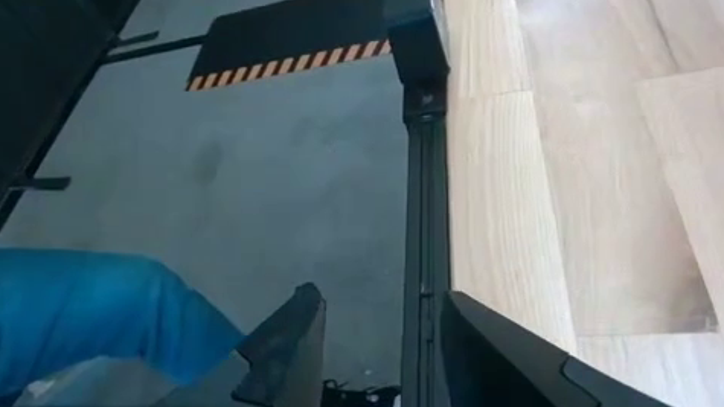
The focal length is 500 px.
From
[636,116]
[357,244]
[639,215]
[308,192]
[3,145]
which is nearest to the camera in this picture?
[639,215]

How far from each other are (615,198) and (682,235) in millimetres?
29

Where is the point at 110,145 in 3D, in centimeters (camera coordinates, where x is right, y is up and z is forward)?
(-107.6, 24.7, 207.9)

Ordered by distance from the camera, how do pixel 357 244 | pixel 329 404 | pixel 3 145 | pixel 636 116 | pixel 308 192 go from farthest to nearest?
pixel 3 145
pixel 308 192
pixel 357 244
pixel 329 404
pixel 636 116

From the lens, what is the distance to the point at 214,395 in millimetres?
60

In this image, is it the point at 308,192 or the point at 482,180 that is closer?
the point at 482,180

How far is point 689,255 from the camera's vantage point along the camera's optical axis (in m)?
0.193

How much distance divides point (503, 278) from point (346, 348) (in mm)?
1060

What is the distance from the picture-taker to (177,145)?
193.5 cm

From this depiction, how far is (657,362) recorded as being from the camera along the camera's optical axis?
0.567ft

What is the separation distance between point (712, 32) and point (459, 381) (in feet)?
0.848

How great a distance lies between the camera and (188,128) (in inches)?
77.95

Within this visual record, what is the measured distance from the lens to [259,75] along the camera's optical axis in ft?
6.777

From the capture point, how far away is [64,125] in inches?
90.80

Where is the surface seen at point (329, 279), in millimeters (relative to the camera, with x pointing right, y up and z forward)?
(-89, -209, 1350)

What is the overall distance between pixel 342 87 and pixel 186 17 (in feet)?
4.195

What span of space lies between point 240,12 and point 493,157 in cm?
248.1

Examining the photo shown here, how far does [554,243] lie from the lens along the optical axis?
0.697 feet

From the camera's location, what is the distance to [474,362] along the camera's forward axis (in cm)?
8.6

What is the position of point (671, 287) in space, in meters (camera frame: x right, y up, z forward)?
(0.115, -0.031, 0.188)

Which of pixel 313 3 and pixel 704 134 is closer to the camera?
pixel 704 134

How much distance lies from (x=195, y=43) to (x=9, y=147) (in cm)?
95.6

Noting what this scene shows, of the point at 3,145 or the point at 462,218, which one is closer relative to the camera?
the point at 462,218
